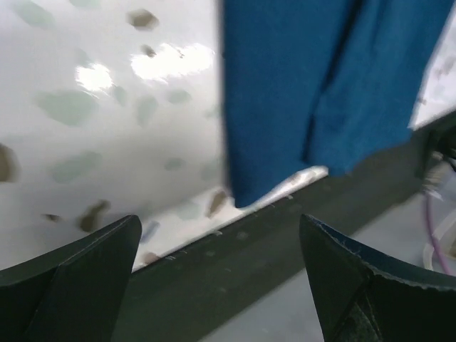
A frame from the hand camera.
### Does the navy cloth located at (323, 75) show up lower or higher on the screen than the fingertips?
higher

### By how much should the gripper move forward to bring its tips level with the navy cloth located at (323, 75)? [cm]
8.3 cm

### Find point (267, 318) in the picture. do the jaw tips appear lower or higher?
higher

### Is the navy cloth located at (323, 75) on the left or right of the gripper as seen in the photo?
right

